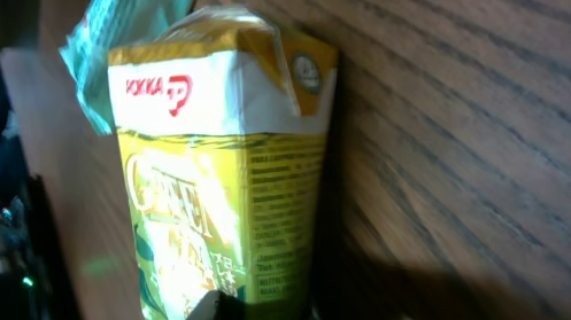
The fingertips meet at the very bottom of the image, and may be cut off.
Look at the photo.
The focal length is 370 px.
Going by the hand-eye camera, the hand must shift toward the packet at <223, 90> up.
